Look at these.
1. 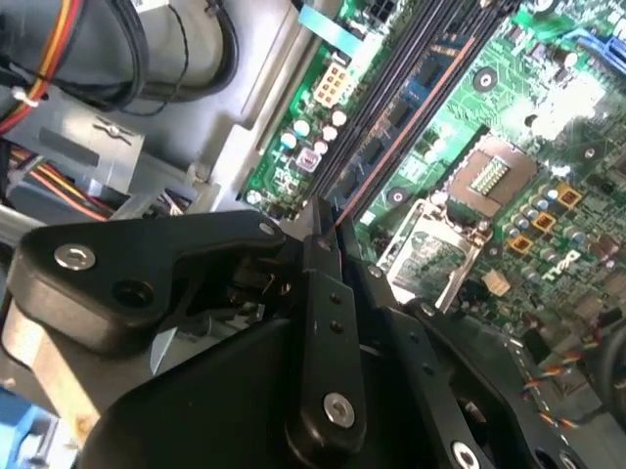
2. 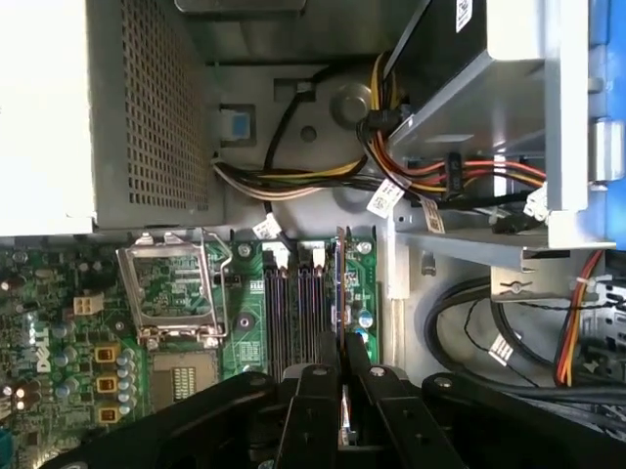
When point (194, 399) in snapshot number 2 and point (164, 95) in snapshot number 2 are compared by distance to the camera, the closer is point (194, 399) in snapshot number 2.
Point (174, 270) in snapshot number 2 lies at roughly 23.1 cm from the camera.
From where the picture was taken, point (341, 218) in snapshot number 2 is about 24.3 cm away.
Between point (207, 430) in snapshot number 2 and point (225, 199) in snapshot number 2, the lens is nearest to point (207, 430) in snapshot number 2.
